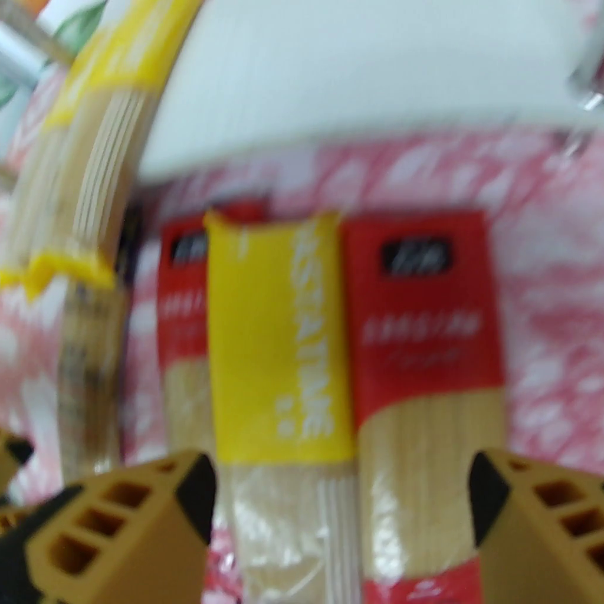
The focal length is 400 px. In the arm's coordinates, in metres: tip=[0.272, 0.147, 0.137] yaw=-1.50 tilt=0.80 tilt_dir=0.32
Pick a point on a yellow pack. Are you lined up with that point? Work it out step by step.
Yellow pack: at (278, 340)
Going straight down, the gripper lands at: (399, 439)
Offset right in the image: about -0.064 m
Offset up in the image: about 0.055 m
Image right, in the arm's axes = (cos(yaw), sin(yaw)) = (cos(-1.50), sin(-1.50)) = (0.071, -0.997)
Image up, in the arm's axes = (-sin(yaw), cos(yaw)) = (0.997, 0.071)
Move = offset right * image right + offset up * image up = -0.064 * (0.071, -0.997) + 0.055 * (0.997, 0.071) = (0.050, 0.068) m
Target = tip + move = (0.272, 0.147) + (0.050, 0.068) = (0.322, 0.215) m
Distance to move = sqrt(0.050^2 + 0.068^2) = 0.084 m
Lined up (within 0.02 m)? 0.084 >= 0.02, so no
